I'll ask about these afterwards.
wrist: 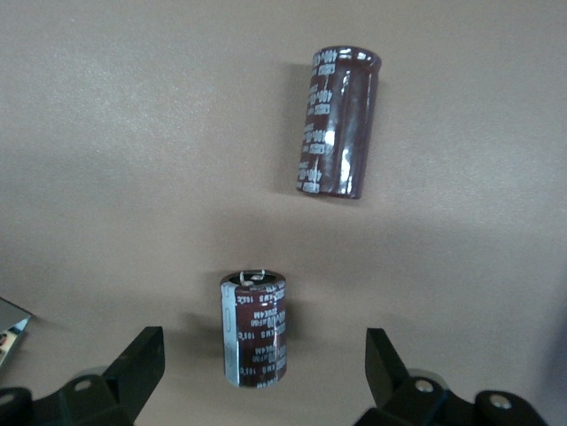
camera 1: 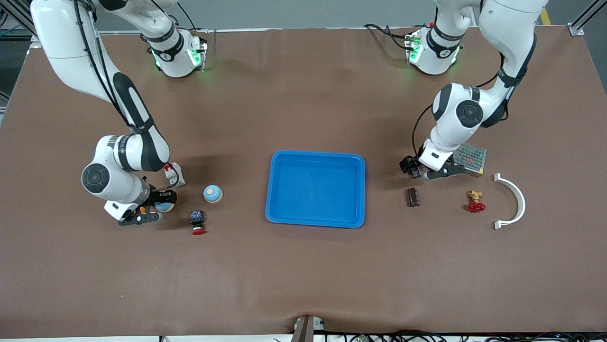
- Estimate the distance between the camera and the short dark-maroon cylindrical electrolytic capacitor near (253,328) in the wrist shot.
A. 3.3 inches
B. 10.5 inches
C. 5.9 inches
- C
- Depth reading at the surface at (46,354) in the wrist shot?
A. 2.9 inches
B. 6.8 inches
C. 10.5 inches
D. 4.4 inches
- B
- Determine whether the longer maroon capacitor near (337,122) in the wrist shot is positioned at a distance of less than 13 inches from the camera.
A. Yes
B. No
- A
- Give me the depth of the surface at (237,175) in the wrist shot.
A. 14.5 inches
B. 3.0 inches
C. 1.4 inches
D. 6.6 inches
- D
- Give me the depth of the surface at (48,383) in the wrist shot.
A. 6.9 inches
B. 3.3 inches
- A
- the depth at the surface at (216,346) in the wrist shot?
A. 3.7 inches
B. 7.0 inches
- B
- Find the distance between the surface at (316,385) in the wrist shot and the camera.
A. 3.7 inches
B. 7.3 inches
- B
